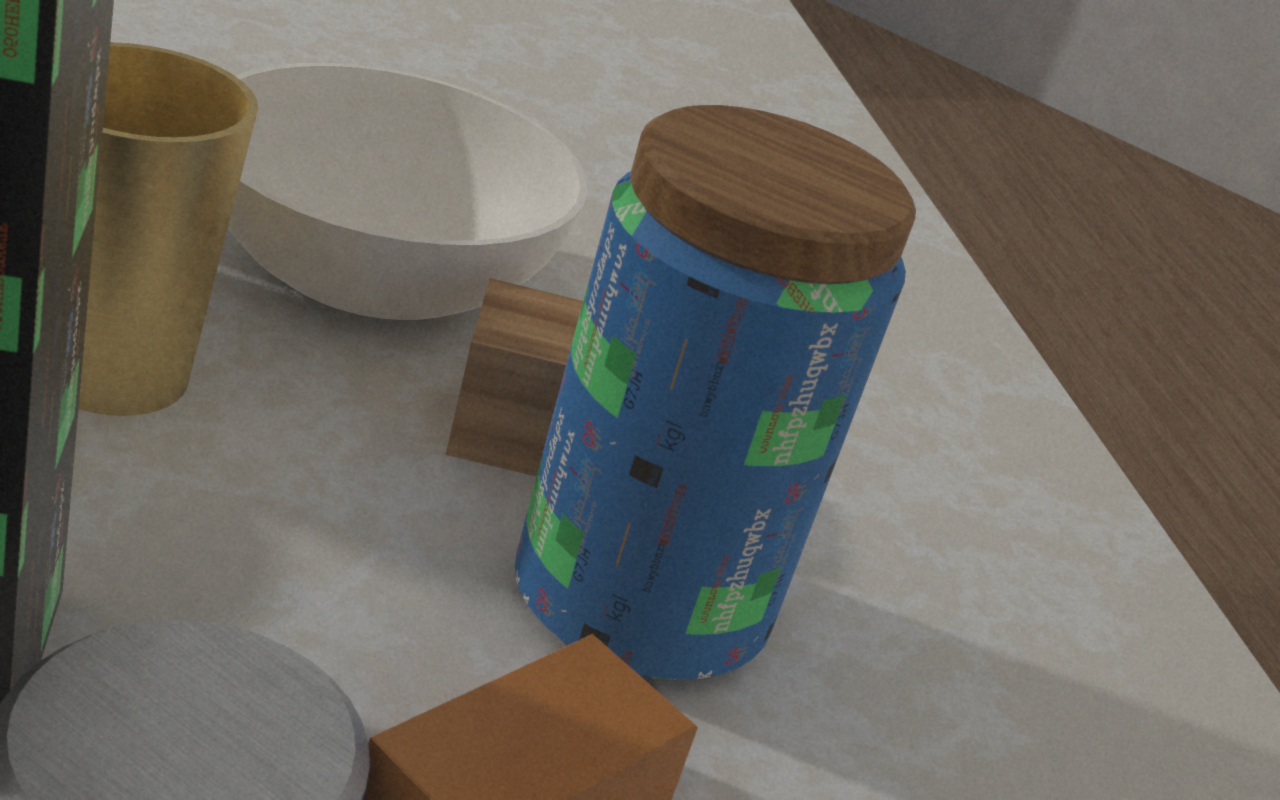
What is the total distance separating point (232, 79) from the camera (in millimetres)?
520

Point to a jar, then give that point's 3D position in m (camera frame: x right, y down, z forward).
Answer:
(710, 386), at (0.018, -0.003, 0.431)

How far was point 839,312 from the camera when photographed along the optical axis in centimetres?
42.3

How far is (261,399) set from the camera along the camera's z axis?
560 mm

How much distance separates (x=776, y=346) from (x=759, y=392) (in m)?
0.01

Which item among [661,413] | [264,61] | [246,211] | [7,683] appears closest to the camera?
[7,683]

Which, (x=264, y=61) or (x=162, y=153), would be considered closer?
(x=162, y=153)

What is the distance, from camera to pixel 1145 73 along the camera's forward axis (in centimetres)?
288.1

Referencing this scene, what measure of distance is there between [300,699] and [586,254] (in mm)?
341

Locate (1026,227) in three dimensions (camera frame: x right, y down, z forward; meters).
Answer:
(0.577, -0.258, 2.491)

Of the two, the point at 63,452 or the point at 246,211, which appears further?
the point at 246,211

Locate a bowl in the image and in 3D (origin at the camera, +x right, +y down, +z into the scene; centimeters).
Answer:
[398, 185], at (-9.9, -8.8, 68.4)

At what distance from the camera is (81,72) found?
0.34 metres

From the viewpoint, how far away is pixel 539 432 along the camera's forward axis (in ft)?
1.81

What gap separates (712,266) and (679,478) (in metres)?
0.06

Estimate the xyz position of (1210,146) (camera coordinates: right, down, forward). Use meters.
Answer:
(0.976, -0.434, 2.855)

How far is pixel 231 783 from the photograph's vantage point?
37.2 centimetres

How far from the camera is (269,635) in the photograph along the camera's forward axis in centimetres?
46.6

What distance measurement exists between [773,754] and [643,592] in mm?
61
